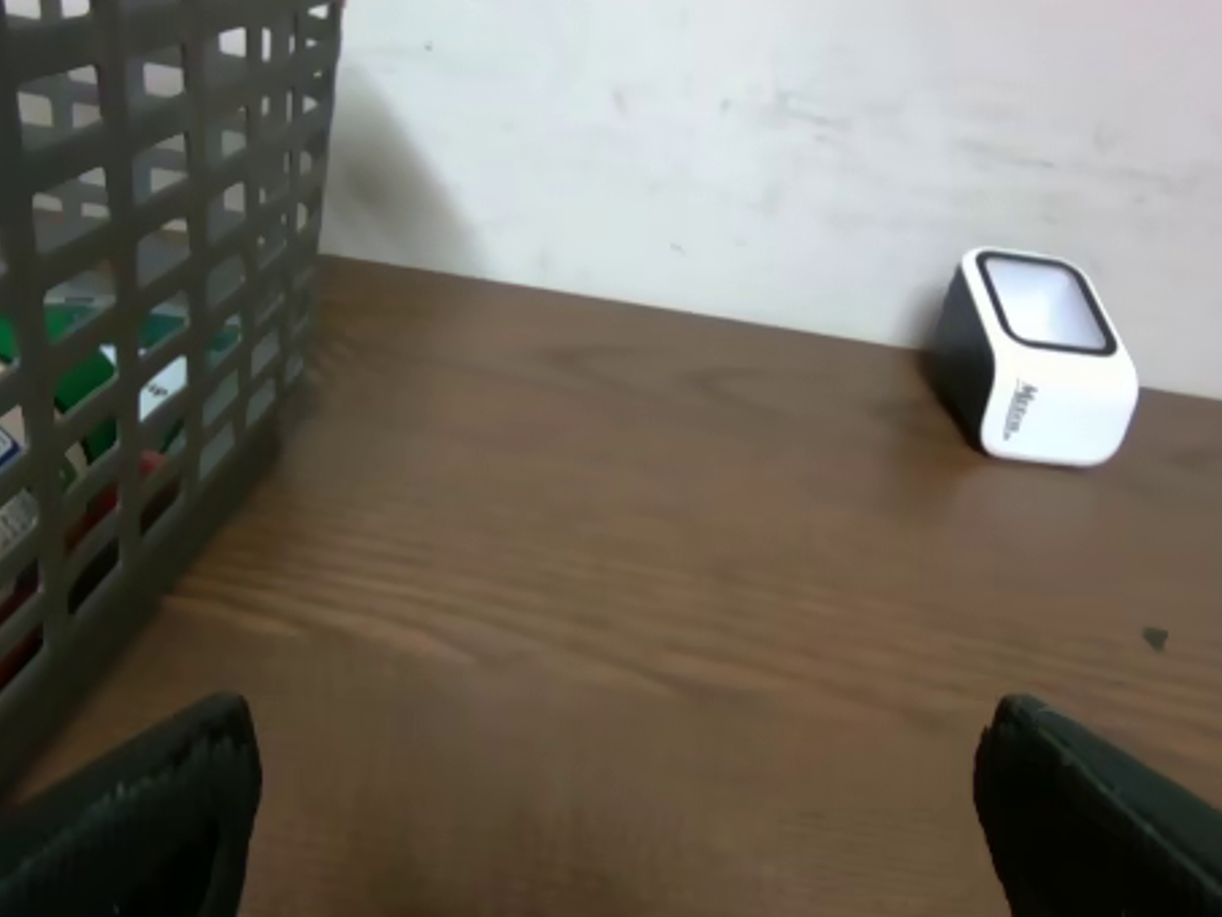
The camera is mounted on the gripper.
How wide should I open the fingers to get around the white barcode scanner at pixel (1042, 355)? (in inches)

5.0 inches

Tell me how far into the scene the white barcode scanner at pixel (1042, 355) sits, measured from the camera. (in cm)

48.1 centimetres

